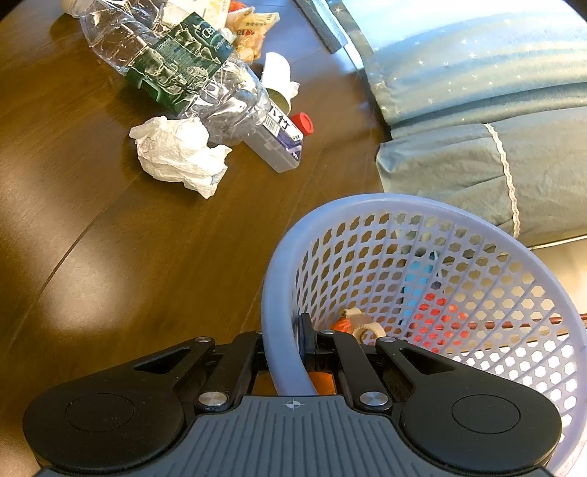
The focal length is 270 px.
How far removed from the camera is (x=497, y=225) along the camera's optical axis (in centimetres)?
51.5

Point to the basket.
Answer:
(440, 206)

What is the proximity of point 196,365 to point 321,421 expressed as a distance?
0.118 feet

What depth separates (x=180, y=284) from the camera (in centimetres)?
17.2

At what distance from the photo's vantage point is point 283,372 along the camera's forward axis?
0.070 metres

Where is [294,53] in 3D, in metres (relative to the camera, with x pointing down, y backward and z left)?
(-0.356, -0.375, -0.019)

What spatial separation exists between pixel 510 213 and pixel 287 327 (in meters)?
0.707

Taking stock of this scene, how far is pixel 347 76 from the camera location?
580mm

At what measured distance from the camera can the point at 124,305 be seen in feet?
0.452

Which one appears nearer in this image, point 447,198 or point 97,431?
point 97,431

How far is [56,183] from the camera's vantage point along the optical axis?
112 mm

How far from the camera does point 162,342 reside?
0.497 feet

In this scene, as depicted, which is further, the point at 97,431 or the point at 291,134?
the point at 291,134

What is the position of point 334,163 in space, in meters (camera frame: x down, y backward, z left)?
(-0.153, -0.419, -0.084)

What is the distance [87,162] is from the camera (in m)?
0.129

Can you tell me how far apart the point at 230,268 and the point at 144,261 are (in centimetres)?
7.3

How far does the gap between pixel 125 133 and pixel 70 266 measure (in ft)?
0.325

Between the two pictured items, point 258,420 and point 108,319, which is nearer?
point 258,420
